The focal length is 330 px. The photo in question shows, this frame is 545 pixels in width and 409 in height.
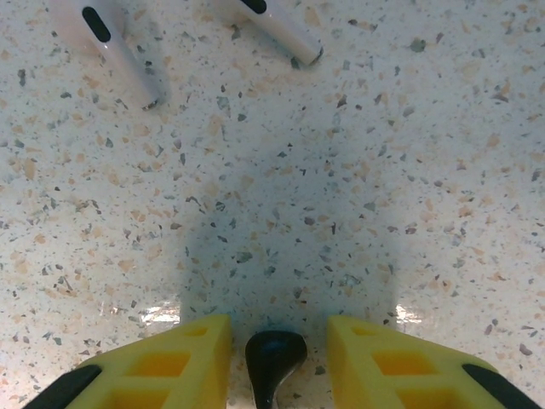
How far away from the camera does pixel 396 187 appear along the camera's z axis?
0.087 meters

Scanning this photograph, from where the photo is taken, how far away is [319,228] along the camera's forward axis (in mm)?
89

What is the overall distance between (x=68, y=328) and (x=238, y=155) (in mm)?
72

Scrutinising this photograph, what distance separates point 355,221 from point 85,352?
8.8 cm

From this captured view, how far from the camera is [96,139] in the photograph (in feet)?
0.295

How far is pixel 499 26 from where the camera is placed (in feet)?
0.263

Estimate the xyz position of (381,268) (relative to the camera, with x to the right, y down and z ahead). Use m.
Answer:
(0.029, 0.016, 0.090)

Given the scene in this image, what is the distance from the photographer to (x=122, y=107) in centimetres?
8.8

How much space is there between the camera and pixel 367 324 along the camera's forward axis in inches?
3.25

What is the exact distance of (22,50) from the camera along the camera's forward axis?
0.088 meters

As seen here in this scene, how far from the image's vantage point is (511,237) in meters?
0.087

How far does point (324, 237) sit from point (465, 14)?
0.065 m

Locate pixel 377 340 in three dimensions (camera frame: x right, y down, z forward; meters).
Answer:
(0.023, 0.029, 0.074)

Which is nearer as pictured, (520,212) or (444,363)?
(444,363)

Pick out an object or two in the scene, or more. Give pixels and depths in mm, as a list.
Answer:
- black earbud [274, 358]: 87 mm

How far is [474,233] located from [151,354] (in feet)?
0.277

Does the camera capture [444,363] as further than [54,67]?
No
